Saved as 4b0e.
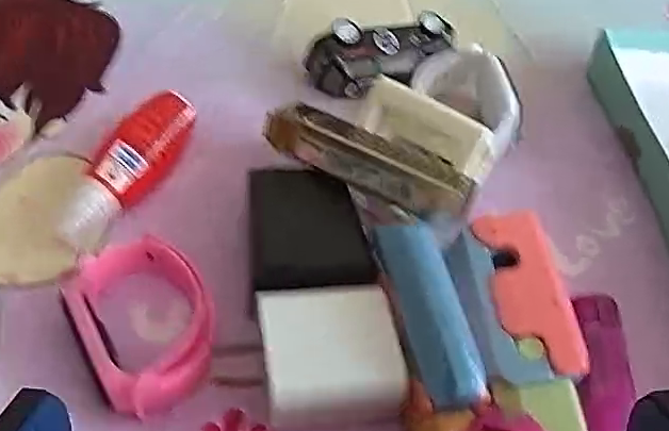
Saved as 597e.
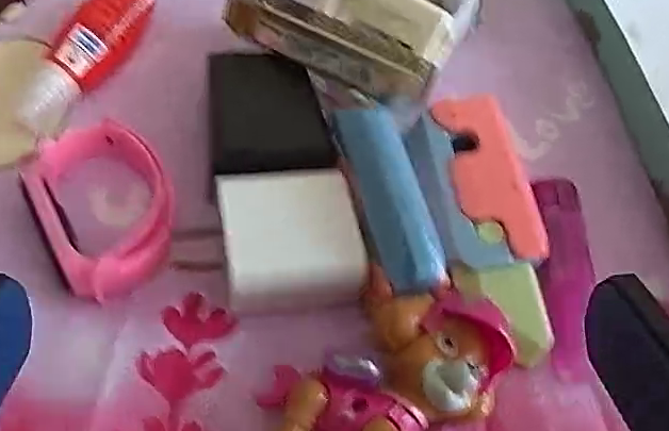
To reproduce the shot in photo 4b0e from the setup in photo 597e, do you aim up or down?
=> up
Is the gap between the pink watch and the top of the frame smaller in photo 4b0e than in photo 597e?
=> no
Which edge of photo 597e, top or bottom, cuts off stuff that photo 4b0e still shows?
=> top
